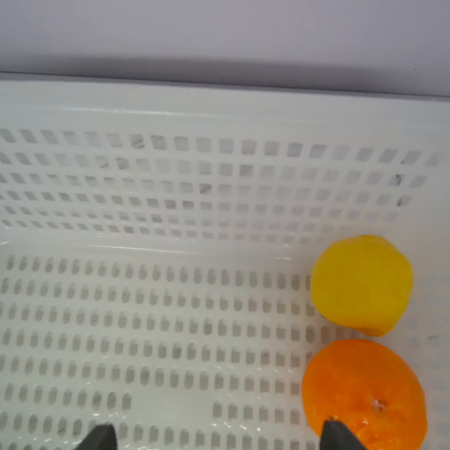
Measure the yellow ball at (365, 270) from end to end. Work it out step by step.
Actual size ≈ 5.1 cm
Edge pixels: (346, 326), (377, 236)
Size in the image = √((377 − 346)² + (326 − 236)²) = 95 px
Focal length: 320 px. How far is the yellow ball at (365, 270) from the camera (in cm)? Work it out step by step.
Depth = focal length × actual size / size in the image = 320 × 5.1 / 95 = 17.2 cm
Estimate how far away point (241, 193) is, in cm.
17.7
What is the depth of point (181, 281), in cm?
22.1
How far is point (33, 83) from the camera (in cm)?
14.2
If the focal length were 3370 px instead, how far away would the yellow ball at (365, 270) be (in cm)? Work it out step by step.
Depth = focal length × actual size / size in the image = 3370 × 5.1 / 95 = 180.9 cm
